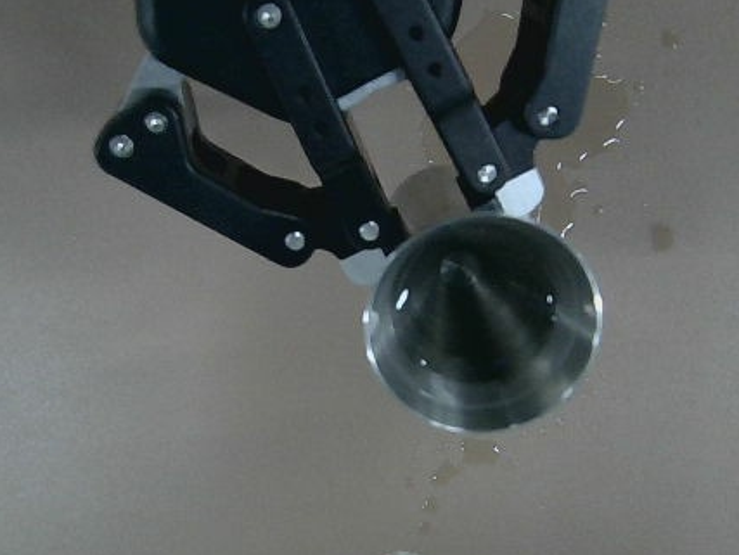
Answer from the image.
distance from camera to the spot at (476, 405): 16.6 centimetres
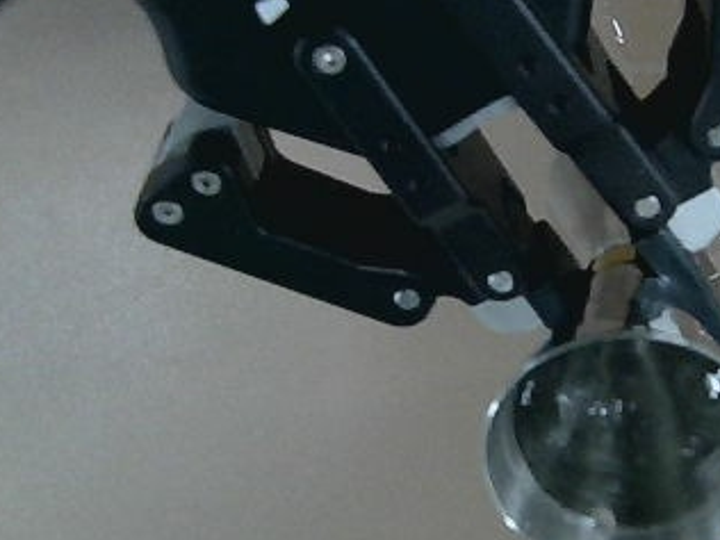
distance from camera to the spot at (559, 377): 16.9 centimetres
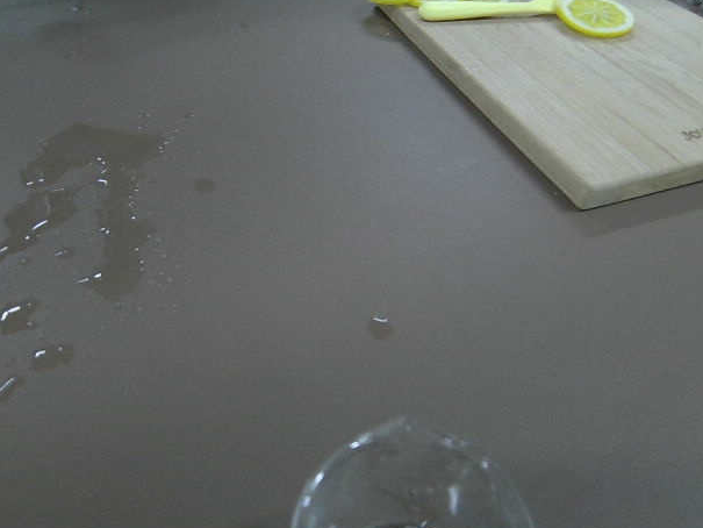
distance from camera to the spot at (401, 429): 20.9 centimetres
